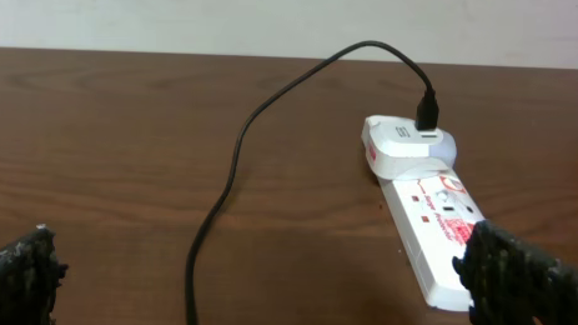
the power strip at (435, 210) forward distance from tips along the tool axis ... 17.6 centimetres
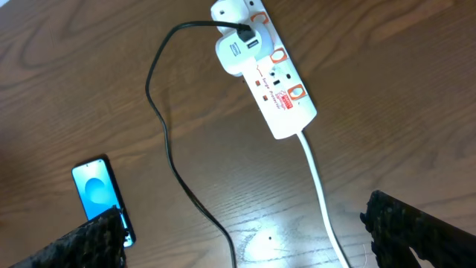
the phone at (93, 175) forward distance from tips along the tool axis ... 26.5 centimetres
